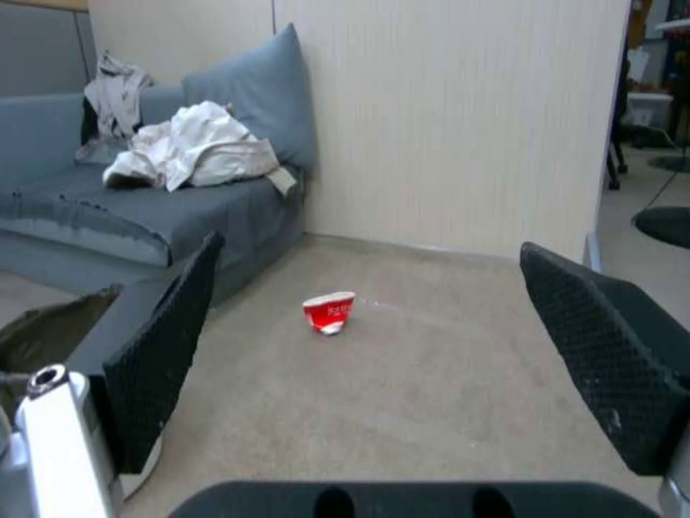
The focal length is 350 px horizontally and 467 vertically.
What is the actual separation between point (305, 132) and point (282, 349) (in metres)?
0.777

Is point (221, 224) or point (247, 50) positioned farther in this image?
point (247, 50)

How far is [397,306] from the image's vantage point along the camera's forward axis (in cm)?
116.6

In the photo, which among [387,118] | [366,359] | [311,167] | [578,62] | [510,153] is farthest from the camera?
[311,167]

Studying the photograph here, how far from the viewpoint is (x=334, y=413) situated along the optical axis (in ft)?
2.660

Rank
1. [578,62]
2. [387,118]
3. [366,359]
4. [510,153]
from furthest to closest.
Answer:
[387,118] > [510,153] > [578,62] > [366,359]

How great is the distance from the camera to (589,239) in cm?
126.7

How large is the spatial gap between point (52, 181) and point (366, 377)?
4.946 feet

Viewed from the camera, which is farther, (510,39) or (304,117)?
(304,117)

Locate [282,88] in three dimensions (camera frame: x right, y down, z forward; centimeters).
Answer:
(-26.5, -53.3, 144.5)

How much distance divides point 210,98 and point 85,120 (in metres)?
0.835

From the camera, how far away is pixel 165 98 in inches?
66.20

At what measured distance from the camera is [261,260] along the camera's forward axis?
1.421 meters

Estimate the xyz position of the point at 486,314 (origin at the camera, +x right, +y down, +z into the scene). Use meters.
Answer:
(0.431, 0.122, 1.089)

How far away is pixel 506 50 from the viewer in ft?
4.000

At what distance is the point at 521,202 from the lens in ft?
4.356

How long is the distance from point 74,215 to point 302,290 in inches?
31.08

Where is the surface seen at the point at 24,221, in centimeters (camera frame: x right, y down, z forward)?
(-122.8, -11.6, 133.4)

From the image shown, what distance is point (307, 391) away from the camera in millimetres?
876

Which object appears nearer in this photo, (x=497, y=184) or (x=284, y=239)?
(x=497, y=184)

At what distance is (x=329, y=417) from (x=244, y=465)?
0.194 meters

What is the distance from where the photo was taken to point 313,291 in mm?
1286

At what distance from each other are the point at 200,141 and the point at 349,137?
60.2cm
